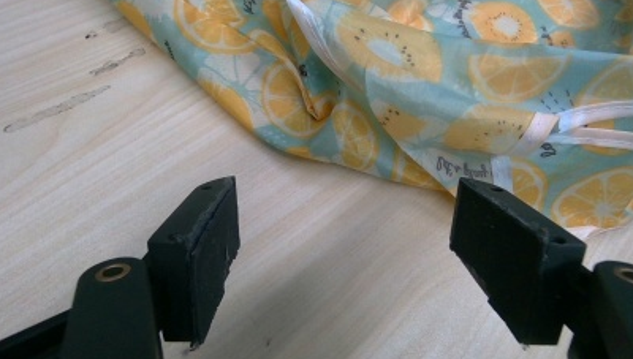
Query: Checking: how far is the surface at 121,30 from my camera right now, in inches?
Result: Around 7.3 inches
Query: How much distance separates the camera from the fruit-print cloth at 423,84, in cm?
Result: Around 13.6 centimetres
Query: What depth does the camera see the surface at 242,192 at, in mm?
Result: Around 158 millimetres
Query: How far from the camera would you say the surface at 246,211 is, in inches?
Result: Around 6.1 inches
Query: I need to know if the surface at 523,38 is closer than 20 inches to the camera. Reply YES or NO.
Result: YES
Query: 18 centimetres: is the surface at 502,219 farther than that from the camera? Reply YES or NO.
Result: NO
